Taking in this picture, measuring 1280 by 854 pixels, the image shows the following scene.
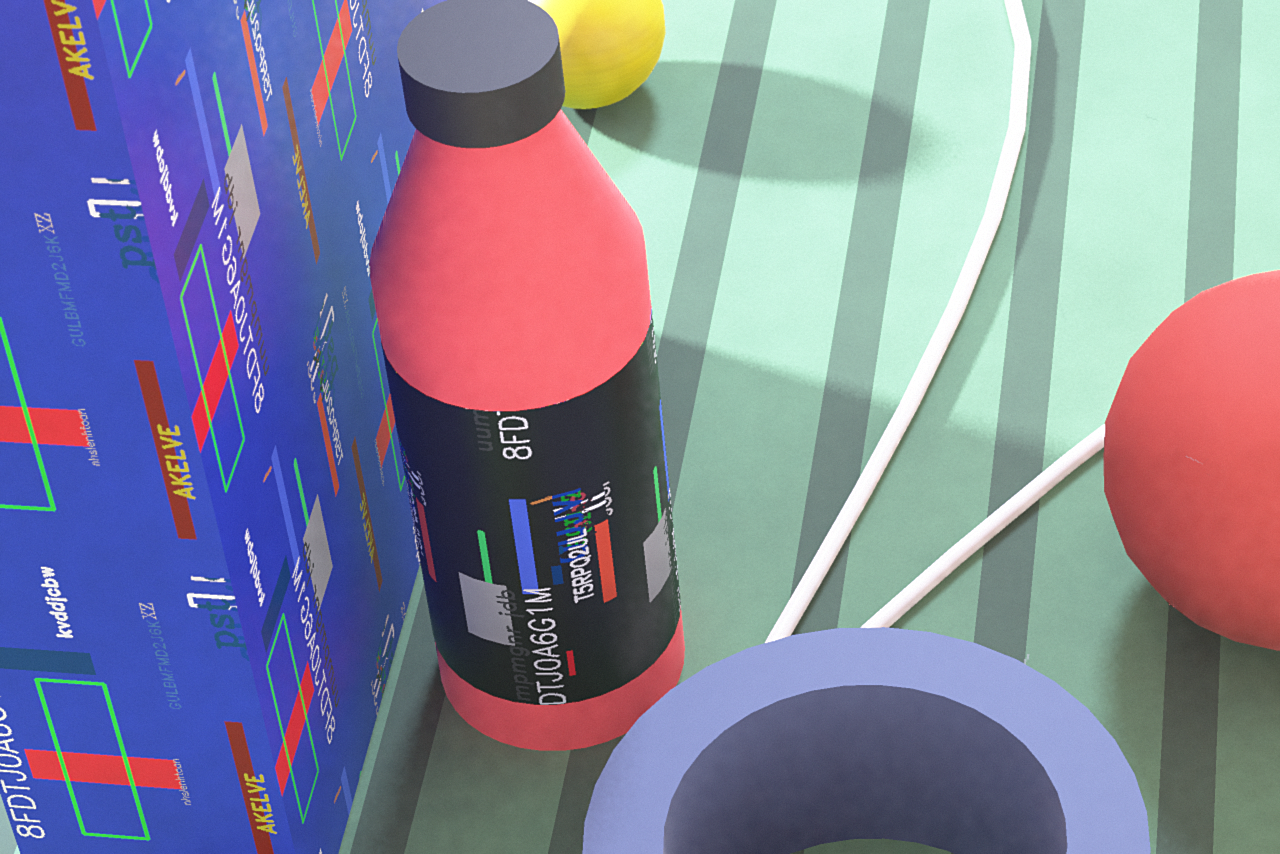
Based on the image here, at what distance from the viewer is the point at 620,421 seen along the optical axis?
2.092ft

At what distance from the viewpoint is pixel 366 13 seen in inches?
26.05

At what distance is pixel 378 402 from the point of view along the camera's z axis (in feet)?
2.261

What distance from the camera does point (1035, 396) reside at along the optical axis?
2.496 feet

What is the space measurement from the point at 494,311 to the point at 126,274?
0.092 m

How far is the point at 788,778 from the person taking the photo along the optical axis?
65.2cm

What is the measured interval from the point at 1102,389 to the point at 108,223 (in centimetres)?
30.3

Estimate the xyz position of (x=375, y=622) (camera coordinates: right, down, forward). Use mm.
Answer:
(-57, 42, 697)

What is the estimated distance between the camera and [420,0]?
70.7cm

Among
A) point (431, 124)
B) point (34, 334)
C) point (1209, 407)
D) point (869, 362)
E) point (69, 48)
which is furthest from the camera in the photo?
point (869, 362)

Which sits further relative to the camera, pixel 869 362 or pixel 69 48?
pixel 869 362

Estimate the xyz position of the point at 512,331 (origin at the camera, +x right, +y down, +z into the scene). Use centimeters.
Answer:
(-2.4, -1.8, 61.1)

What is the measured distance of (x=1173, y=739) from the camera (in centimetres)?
68.3

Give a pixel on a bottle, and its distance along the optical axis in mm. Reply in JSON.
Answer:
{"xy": [525, 391], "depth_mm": 620}

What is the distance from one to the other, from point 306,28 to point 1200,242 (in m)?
0.270

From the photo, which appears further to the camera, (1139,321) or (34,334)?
(1139,321)

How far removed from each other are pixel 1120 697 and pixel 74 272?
263mm

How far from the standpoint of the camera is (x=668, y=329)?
2.583 ft
